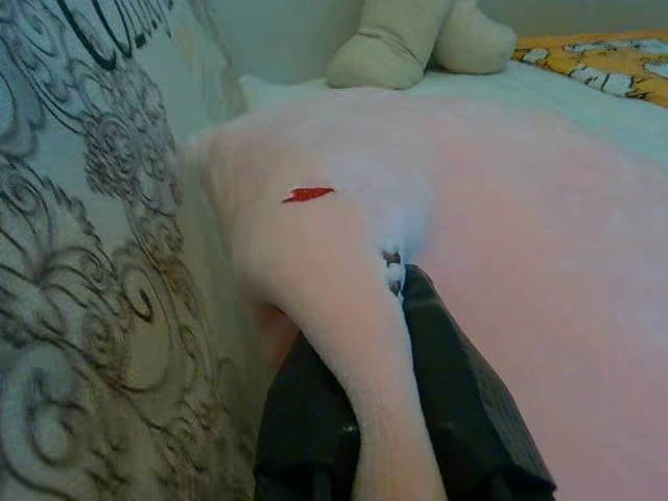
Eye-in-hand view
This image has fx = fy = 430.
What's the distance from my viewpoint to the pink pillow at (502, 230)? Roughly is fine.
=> 13 centimeters from the camera.
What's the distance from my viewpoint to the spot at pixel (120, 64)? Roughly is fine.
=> 24 centimeters from the camera.
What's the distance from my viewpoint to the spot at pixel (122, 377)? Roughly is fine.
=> 13 centimeters from the camera.
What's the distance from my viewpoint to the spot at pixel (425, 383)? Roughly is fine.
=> 6 centimeters from the camera.
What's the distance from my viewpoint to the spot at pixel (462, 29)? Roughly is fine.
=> 103 centimeters from the camera.
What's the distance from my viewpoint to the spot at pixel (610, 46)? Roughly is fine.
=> 123 centimeters from the camera.
